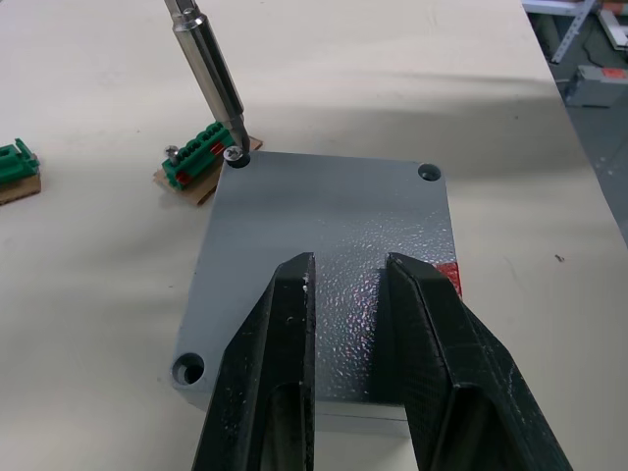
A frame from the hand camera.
Prompt: How far back from the lens is the box located at [422, 221] (cm)?
Response: about 11.2 cm

Prompt: What's the front-to-back distance from the spot at [339, 407] to the spot at [217, 157], relative to the camera (cm)?
Response: about 10.3 cm

Prompt: Estimate the camera's range to the spot at [385, 414]. (Unit: cm)
Response: about 9.4 cm

Prompt: Out of the spot at [500, 372] and the spot at [361, 220], which one is the farther away?
Response: the spot at [361, 220]

Prompt: distance from the spot at [339, 407] to the box located at [422, 221] (cm)?
Response: about 5.6 cm

Prompt: What distance is the spot at [209, 255] from the camera at (cm)?
Response: about 10.4 cm

